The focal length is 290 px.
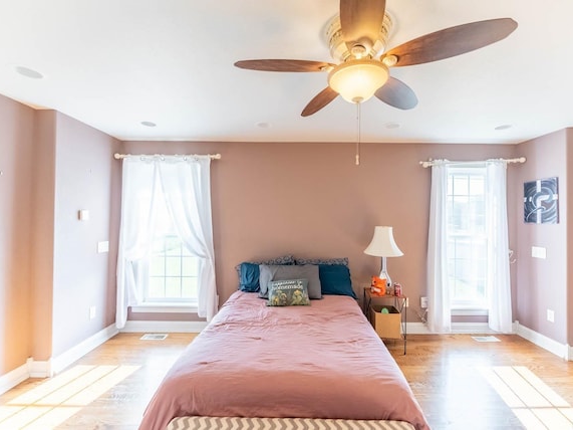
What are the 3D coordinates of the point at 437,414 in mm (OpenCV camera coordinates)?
(1099, 1452, 2088)

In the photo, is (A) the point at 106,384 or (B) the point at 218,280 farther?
(B) the point at 218,280

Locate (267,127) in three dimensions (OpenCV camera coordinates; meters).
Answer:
(-0.20, -0.93, 3.08)

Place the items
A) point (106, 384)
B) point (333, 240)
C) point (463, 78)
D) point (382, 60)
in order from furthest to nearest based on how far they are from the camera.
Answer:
point (333, 240) → point (106, 384) → point (463, 78) → point (382, 60)

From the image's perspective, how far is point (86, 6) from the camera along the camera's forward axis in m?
1.39

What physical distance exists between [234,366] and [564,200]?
355 cm

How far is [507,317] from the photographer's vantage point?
338cm

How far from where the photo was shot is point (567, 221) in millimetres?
2896

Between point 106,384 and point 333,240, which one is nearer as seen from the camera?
point 106,384

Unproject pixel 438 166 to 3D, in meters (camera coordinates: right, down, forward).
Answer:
(1.84, -0.59, 3.47)

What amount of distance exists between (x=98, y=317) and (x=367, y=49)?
3.74 metres

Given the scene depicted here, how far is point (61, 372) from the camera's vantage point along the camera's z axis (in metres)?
2.73

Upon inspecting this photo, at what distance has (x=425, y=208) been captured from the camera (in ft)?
11.7

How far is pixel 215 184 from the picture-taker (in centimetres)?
364

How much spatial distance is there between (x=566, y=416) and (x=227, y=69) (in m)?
3.41

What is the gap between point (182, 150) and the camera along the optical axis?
365 centimetres

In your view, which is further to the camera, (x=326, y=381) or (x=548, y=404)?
(x=548, y=404)

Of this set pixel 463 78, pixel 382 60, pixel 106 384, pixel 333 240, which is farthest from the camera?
pixel 333 240

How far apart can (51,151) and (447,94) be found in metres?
3.44

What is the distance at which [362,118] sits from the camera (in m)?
2.78

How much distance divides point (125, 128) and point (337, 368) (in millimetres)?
3164

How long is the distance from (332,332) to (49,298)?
2.53m

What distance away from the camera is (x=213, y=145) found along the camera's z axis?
12.0 ft
